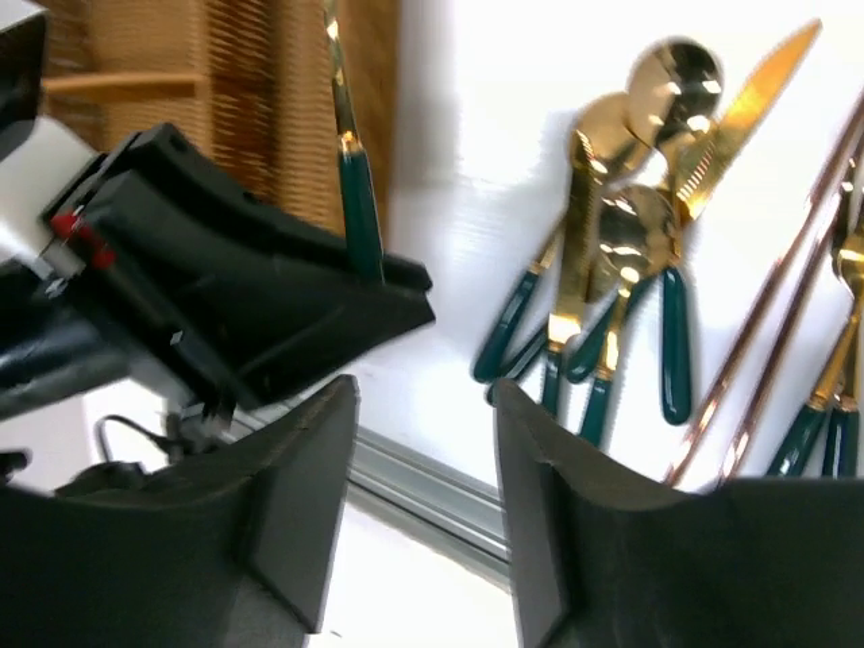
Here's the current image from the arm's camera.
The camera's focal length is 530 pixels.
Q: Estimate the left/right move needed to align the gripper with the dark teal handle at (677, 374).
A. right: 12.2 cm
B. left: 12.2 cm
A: A. right: 12.2 cm
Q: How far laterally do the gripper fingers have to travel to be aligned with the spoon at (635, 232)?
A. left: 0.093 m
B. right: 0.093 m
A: B. right: 0.093 m
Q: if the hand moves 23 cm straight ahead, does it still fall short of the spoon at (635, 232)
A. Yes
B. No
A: B. No
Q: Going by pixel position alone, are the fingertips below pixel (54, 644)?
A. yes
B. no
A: B. no
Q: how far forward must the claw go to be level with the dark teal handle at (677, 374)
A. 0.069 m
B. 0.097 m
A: A. 0.069 m
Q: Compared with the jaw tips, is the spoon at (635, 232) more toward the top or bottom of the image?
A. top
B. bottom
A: A. top
